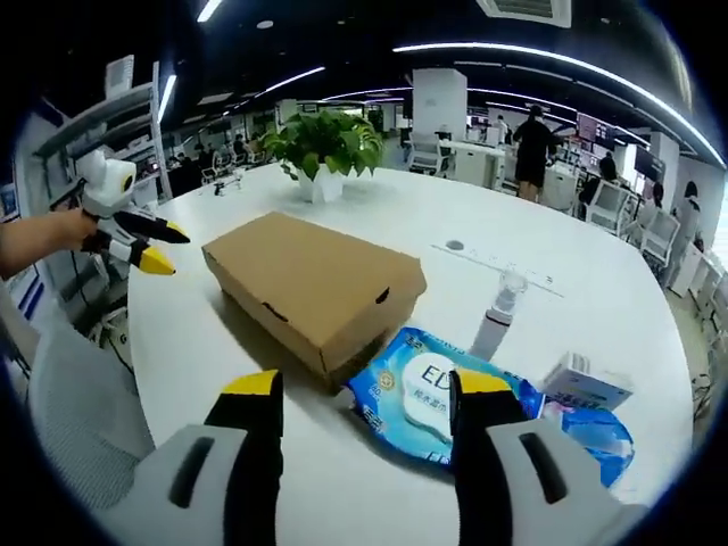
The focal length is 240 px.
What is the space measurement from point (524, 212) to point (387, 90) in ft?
20.050

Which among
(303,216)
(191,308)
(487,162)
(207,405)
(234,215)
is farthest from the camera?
(487,162)

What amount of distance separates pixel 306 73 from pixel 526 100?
18.162ft

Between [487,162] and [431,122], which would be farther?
[431,122]

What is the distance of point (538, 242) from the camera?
19.01 inches

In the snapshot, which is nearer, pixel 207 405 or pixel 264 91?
pixel 207 405

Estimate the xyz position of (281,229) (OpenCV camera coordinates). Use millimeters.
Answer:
(-128, -61, 348)

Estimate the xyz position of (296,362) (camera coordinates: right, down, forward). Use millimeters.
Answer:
(-81, 110, 258)

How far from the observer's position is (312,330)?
0.183m

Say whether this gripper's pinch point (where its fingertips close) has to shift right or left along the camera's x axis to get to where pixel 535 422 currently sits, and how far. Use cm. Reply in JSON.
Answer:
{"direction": "right", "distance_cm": 4.3}

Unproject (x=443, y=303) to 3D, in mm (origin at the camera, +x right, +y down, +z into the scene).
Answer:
(114, 50, 335)

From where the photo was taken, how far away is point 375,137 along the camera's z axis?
26.74 inches

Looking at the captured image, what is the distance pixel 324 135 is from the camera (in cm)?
58.0

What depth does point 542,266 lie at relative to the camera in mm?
399

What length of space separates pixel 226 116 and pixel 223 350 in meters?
7.058

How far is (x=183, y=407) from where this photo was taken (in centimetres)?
18.6

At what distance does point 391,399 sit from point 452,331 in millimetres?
141

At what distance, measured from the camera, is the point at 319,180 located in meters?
0.677

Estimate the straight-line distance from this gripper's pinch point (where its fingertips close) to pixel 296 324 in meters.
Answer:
0.091

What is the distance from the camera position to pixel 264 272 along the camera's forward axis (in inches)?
10.01

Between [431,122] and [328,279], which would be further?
[431,122]

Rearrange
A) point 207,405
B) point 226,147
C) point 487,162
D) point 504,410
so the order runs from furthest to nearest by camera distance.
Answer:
point 226,147 > point 487,162 > point 207,405 > point 504,410

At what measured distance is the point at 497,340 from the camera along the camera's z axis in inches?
7.97

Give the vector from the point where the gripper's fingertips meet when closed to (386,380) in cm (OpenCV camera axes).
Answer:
(0.8, 4.5, 7.0)

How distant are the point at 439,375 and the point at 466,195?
0.743m

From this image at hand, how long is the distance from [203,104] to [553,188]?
7.466 meters

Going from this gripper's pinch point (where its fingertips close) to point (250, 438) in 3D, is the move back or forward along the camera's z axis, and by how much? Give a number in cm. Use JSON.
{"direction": "back", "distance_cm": 7.5}
